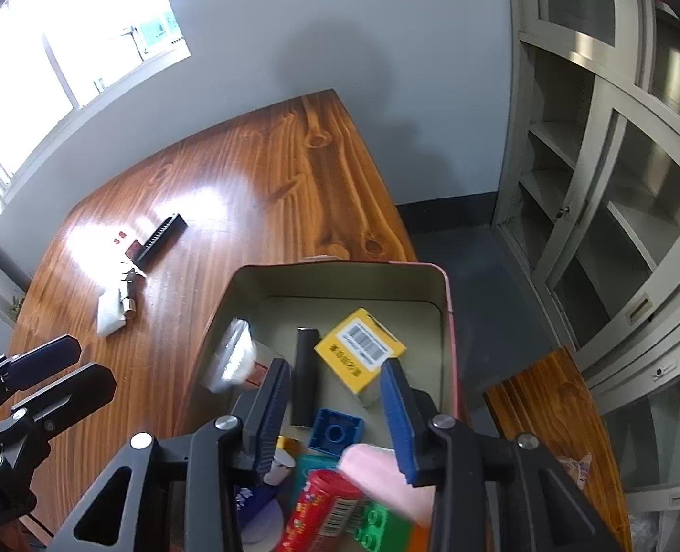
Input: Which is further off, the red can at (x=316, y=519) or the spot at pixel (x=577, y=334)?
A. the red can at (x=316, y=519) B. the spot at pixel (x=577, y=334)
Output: B
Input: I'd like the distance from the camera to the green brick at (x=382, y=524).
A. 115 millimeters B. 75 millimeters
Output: A
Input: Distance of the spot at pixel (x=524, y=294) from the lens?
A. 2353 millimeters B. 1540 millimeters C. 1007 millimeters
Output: C
